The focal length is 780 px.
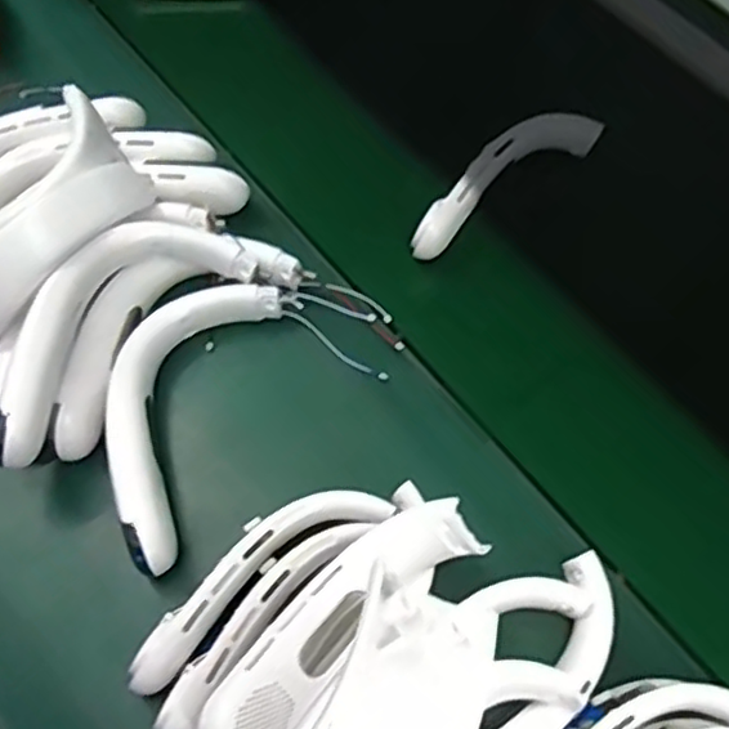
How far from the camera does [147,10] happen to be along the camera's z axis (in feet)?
2.636

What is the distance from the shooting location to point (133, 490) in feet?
1.727

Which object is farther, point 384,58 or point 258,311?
point 384,58

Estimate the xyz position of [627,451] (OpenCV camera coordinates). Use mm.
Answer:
(285, 94, 860)

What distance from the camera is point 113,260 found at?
1.841 feet

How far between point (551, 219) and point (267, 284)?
0.412 m

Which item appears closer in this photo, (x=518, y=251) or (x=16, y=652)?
(x=16, y=652)

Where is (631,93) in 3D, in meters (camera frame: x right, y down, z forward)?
(0.280, -0.285, 0.830)

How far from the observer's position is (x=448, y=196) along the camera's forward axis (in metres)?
0.634

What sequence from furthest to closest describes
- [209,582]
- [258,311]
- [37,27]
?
[37,27] → [258,311] → [209,582]

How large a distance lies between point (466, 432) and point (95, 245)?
30.9 centimetres

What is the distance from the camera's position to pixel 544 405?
886 millimetres

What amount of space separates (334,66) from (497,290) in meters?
0.308

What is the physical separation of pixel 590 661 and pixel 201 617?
24.3 cm

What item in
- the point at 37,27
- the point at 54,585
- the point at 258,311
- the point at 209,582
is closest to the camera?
the point at 209,582

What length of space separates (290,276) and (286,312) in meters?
0.029

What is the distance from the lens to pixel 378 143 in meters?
0.895

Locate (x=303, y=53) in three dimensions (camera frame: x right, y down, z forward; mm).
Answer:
(-66, -334, 837)

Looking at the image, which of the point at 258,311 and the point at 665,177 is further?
the point at 665,177

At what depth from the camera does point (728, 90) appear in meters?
0.828

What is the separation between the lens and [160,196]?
628mm

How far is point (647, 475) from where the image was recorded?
0.850 meters

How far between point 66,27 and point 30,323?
0.434 m
